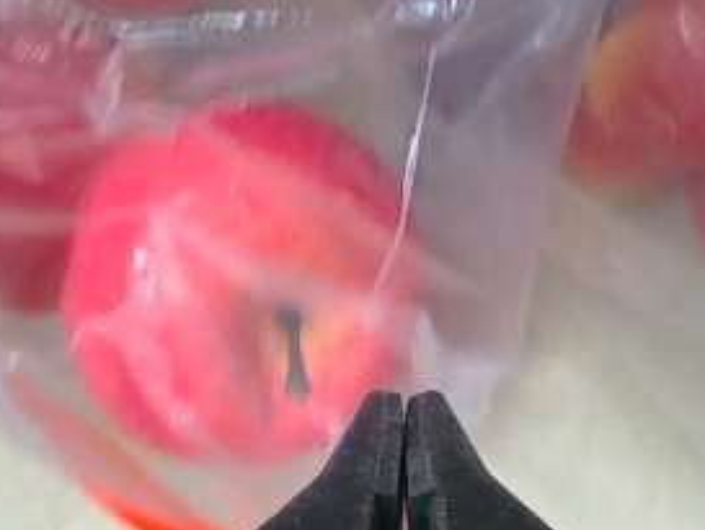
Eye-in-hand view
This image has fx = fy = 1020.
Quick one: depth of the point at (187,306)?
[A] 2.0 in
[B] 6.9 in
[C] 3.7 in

[B] 6.9 in

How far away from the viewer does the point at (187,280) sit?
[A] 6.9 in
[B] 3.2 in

[A] 6.9 in

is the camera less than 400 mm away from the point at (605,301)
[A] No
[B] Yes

[B] Yes

